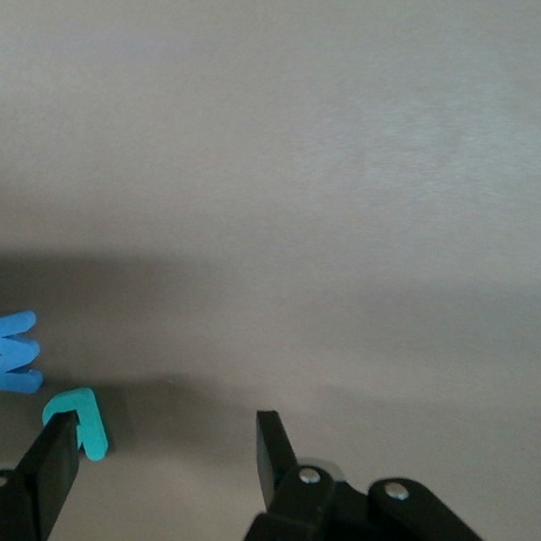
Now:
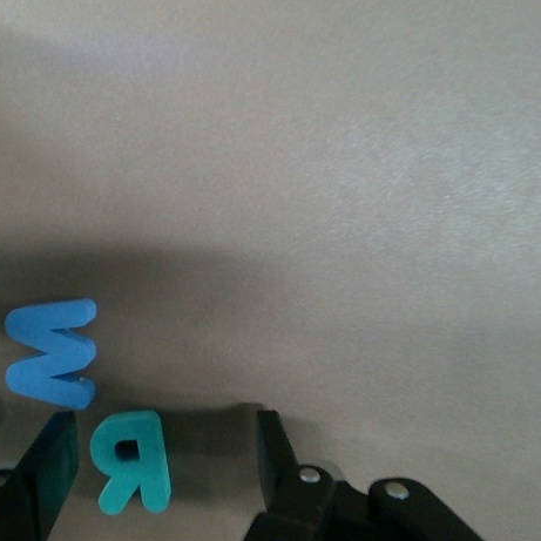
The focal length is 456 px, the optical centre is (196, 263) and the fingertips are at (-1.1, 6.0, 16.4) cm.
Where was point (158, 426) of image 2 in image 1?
[92, 398]
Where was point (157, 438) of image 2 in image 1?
[93, 407]
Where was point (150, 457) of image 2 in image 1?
[88, 421]
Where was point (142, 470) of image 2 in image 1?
[83, 431]
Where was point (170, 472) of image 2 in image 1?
[106, 431]
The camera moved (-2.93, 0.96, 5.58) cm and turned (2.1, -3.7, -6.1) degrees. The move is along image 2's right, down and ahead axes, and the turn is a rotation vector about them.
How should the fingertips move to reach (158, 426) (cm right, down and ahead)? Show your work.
In image 1: (92, 398)
Lens distortion: small
Corrected for the turn = (92, 398) rotated by (-2.1, 3.7, 6.1) degrees = (107, 404)
Shift in x = 107 - 158 = -51 px
Pixels from centre = 107 - 196 = -89 px
Depth = (focal length · move right - pixels from centre · move ahead) / shift = (456 · (-2.93) - (-89) · 5.58) / (-51) = (-1336.08 - (-496.62)) / (-51) = -839.46 / (-51) = 16.5 cm
Right of the camera = (x - centre x) · depth / focal length = (158 - 196) · 16.5 / 456 = -1.4 cm
Down from the camera = (y - centre y) · depth / focal length = (426 - 263) · 16.5 / 456 = 5.9 cm
Offset = (right, down, depth) - fingertips = (-1.4, 5.9, 16.5) - (-1.1, 6.0, 16.4) = (-0.3, -0.1, 0.1) cm
Is that point where the fingertips would close? yes
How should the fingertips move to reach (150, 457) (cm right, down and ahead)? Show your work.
In image 1: (88, 421)
Lens distortion: small
Corrected for the turn = (88, 421) rotated by (-2.1, 3.7, 6.1) degrees = (100, 427)
Shift in x = 100 - 150 = -50 px
Pixels from centre = 100 - 196 = -96 px
Depth = (focal length · move right - pixels from centre · move ahead) / shift = (456 · (-2.93) - (-96) · 5.58) / (-50) = (-1336.08 - (-535.68)) / (-50) = -800.4 / (-50) = 16.0 cm
Right of the camera = (x - centre x) · depth / focal length = (150 - 196) · 16.0 / 456 = -1.6 cm
Down from the camera = (y - centre y) · depth / focal length = (457 - 263) · 16.0 / 456 = 6.8 cm
Offset = (right, down, depth) - fingertips = (-1.6, 6.8, 16.0) - (-1.1, 6.0, 16.4) = (-0.5, 0.8, -0.4) cm
Is that point where the fingertips would close? yes
